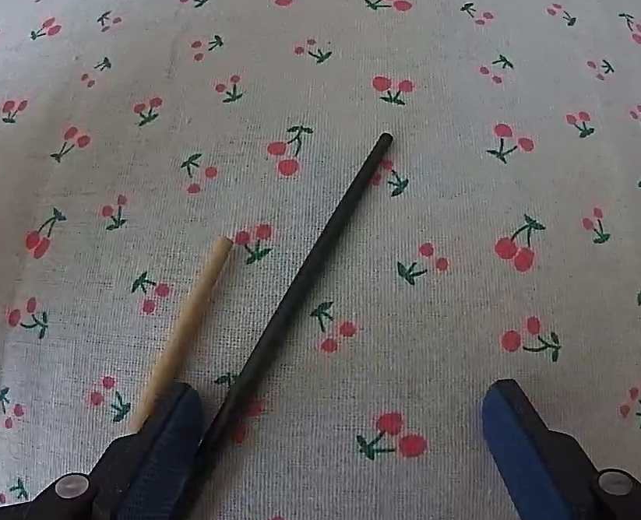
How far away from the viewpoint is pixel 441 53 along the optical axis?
0.155 meters

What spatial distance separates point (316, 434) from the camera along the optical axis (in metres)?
0.117

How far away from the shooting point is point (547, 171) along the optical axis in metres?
0.138

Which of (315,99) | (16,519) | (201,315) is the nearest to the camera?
(16,519)

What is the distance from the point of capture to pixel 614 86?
0.487 feet

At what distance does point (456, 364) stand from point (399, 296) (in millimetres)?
24

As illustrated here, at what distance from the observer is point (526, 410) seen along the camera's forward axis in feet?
0.310

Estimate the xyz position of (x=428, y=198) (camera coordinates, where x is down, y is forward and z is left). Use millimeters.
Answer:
(-18, 137, -31)

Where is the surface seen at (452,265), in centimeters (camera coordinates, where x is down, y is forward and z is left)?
(0.2, 13.0, -3.7)

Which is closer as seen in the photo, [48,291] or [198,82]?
[48,291]

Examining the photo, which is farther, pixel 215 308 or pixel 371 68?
pixel 371 68

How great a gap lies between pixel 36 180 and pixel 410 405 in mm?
143

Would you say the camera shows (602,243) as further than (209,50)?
No

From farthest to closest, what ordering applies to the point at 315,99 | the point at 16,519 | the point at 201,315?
the point at 315,99 → the point at 201,315 → the point at 16,519

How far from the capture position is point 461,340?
0.123 metres

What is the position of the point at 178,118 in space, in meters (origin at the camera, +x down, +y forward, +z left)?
(-0.047, 0.151, 0.048)

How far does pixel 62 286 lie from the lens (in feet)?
0.440

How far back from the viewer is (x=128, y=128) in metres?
0.151

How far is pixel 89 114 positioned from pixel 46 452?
0.378 ft

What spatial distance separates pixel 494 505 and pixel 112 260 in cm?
12.8

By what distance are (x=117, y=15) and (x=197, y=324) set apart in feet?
0.455

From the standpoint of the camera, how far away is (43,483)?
4.48 inches

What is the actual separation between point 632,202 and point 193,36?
16.7 centimetres
